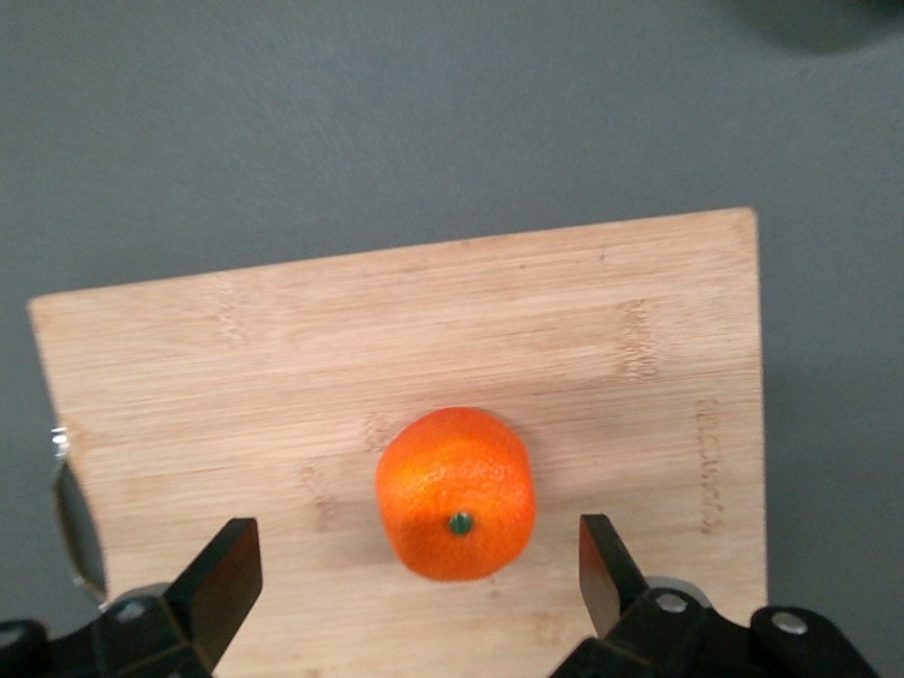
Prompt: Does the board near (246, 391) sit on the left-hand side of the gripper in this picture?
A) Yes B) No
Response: A

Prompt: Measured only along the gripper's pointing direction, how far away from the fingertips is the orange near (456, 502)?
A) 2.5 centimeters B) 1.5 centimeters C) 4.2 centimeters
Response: C

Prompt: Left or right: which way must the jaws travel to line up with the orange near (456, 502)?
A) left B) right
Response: B

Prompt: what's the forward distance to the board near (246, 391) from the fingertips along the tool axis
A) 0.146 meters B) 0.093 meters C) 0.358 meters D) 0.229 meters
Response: B

